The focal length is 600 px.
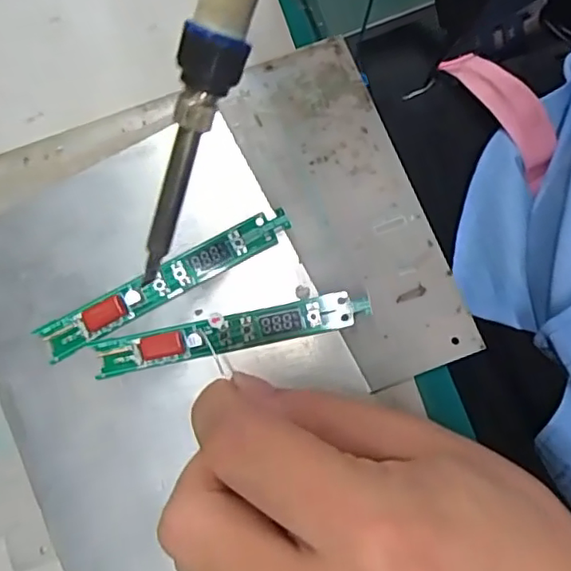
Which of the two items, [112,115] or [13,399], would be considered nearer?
[13,399]

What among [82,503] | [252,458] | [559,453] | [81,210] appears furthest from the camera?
[559,453]

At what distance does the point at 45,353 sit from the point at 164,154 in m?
0.096

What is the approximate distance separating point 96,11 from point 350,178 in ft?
0.490

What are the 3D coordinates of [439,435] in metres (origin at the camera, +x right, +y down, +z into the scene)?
(0.045, 0.044, 0.176)

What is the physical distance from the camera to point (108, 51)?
28.3cm

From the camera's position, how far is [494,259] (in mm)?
411

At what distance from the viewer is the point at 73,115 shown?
0.274 meters

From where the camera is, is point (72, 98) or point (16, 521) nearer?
point (16, 521)

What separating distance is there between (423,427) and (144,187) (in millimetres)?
151

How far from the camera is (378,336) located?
242 mm

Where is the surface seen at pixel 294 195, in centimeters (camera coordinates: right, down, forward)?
(0.4, -3.9, 25.7)

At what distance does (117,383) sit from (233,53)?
5.24 inches

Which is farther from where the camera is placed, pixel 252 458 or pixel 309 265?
pixel 309 265

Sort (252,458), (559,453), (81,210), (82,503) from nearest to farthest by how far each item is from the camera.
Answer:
1. (252,458)
2. (82,503)
3. (81,210)
4. (559,453)

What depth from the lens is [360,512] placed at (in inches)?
5.31

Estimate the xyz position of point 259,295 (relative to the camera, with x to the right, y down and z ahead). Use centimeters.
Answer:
(-1.0, 0.4, 24.1)

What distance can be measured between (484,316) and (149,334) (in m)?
0.268

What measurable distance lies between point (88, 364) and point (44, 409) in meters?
0.024

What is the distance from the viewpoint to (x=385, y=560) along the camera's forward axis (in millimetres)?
131

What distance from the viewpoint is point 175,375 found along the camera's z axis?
0.766 ft

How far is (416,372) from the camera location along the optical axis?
0.237 m

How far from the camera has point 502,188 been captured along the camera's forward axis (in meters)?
0.411
